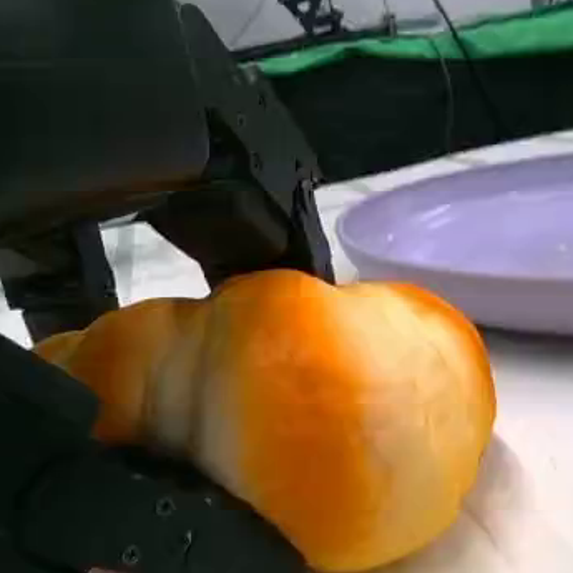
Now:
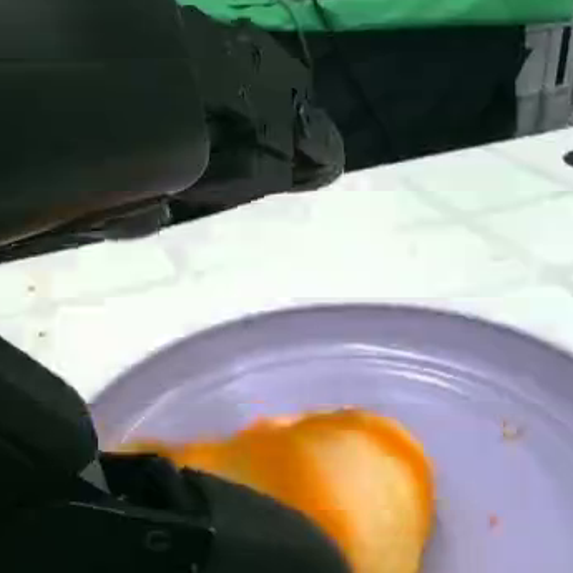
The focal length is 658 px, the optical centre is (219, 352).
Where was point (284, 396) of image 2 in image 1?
[513, 216]
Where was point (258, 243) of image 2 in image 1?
hidden
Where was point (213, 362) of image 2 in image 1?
[443, 198]
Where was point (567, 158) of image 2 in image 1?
out of view
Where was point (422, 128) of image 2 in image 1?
hidden
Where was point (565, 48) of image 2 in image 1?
out of view
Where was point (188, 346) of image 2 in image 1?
[422, 181]
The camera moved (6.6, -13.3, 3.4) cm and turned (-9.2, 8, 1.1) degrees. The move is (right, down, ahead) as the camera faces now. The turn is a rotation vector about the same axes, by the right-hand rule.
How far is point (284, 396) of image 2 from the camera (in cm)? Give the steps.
Match in image 1: (513, 216)
Lens distortion: small
Without the rotation = (513, 216) rotated by (9.2, -8, -1.1) degrees = (416, 106)
Parallax in y = 106 - 396 = -290 px
Pixels from centre = 106 - 352 = -246 px
Depth = (focal length · move down - pixels from centre · move ahead) / parallax = (658 · (-13.3) - (-246) · 3.4) / (-290) = (-8751.4 - (-836.4)) / (-290) = -7915 / (-290) = 27.3 cm
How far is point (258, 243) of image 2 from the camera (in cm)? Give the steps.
Match in image 1: hidden, so can't triangulate
Depth by eye ≈ 43.7 cm
